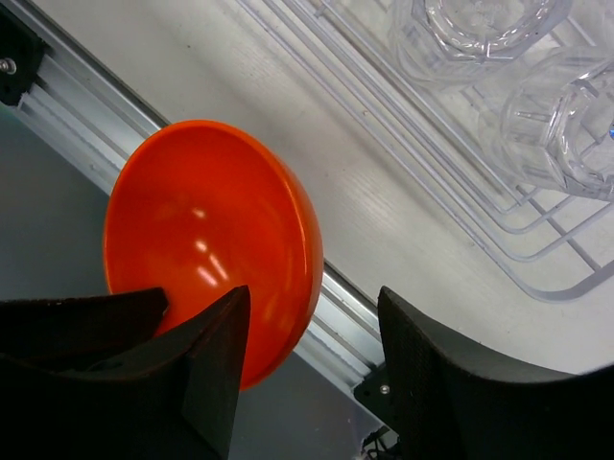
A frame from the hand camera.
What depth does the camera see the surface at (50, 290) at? About 0.415 metres
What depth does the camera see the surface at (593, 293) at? About 0.298 metres
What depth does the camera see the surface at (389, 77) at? About 0.273 metres
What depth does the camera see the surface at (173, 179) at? About 0.174 metres
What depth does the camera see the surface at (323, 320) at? About 0.356 metres
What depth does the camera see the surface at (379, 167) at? About 0.298 metres
